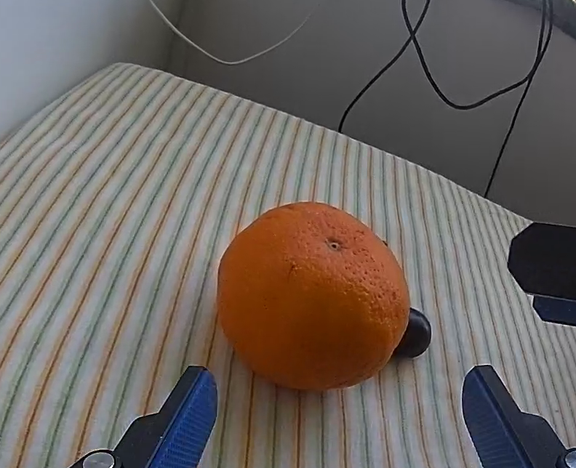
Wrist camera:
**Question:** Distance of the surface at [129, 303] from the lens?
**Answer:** About 0.169m from the camera.

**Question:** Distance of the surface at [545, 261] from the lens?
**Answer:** About 0.097m from the camera.

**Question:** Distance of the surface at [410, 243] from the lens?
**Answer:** About 0.257m from the camera.

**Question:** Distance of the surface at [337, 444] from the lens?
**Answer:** About 0.152m from the camera.

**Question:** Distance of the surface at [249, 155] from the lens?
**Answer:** About 0.269m from the camera.

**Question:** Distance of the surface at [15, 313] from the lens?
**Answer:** About 0.146m from the camera.

